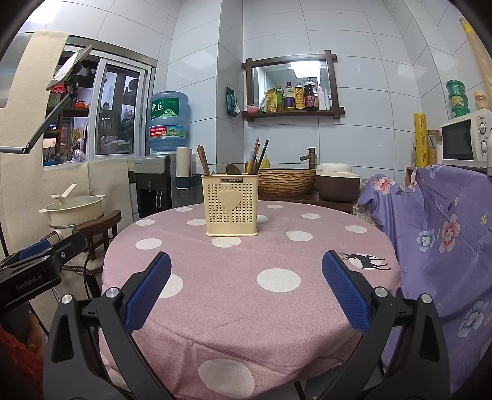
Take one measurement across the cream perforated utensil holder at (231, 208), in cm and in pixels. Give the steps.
Real span: about 12.8 cm
Edge pixels: (204, 205), (257, 205)
Span in the image = 257 - 204 = 53 px
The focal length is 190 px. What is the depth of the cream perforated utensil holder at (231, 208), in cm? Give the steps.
Distance from the camera = focal length * real span / span in the image = 190 * 12.8 / 53 = 45.9 cm
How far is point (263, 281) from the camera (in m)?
0.279
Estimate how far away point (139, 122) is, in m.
1.102
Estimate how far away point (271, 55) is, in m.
1.227
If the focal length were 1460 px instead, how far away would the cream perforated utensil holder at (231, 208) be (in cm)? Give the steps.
Distance from the camera = focal length * real span / span in the image = 1460 * 12.8 / 53 = 352.6 cm
